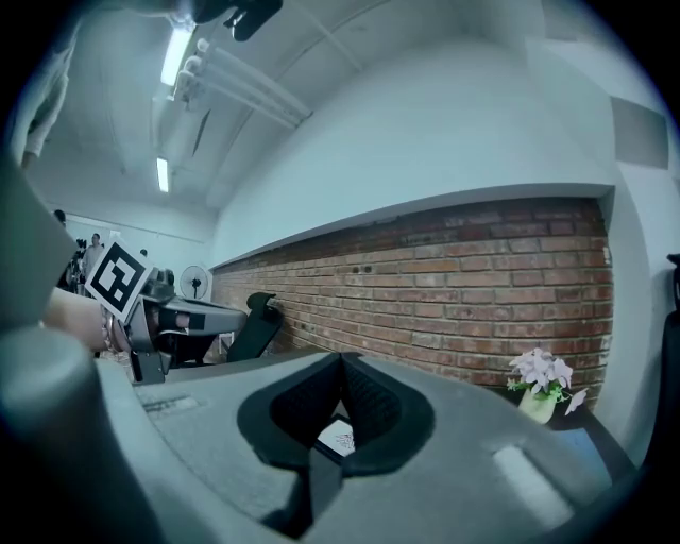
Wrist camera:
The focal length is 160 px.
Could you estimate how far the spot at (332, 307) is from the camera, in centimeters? The depth is 88.4 centimeters.
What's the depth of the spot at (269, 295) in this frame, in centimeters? It's roughly 104.5 centimeters from the lens.
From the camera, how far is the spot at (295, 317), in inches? Depth: 42.1 inches.
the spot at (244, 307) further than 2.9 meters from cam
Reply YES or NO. NO
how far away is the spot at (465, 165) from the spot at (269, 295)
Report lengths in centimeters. approx 125.0 centimeters
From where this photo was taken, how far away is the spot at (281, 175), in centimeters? Maybe 132.4 centimeters.
